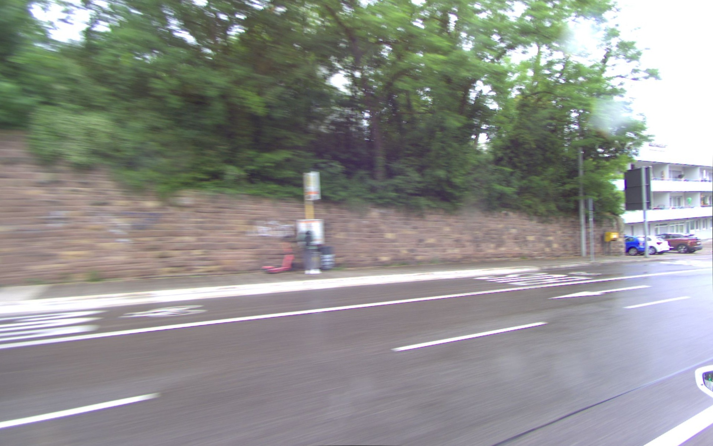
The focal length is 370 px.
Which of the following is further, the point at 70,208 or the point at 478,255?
the point at 478,255

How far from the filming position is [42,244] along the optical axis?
9.76m

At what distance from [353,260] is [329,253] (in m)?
1.26

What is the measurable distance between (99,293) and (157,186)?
360cm

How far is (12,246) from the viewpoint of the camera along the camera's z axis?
373 inches

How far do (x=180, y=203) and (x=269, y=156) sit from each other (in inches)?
125

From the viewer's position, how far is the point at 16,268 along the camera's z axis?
9.48m

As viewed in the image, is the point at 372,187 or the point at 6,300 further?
the point at 372,187

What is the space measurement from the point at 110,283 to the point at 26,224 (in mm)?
2479

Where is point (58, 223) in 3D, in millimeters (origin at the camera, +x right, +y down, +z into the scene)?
(-8191, -62, 9955)

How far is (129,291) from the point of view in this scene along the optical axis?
29.7 feet

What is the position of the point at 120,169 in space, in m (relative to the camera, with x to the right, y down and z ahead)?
(-7.00, -1.57, 10.73)

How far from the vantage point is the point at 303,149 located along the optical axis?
15647 mm

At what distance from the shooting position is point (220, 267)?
39.2 ft

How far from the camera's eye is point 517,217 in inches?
779

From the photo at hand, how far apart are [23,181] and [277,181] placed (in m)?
7.01

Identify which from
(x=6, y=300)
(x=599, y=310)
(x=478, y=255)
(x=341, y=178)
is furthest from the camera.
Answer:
(x=478, y=255)

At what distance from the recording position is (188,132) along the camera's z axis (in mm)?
11793

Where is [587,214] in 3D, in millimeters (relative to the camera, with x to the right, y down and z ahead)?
(12068, -562, 19337)

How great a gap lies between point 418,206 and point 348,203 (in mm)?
3538

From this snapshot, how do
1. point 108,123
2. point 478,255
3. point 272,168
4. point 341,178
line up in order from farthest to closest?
point 478,255, point 341,178, point 272,168, point 108,123

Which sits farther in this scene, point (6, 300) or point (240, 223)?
point (240, 223)

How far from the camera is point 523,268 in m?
15.7
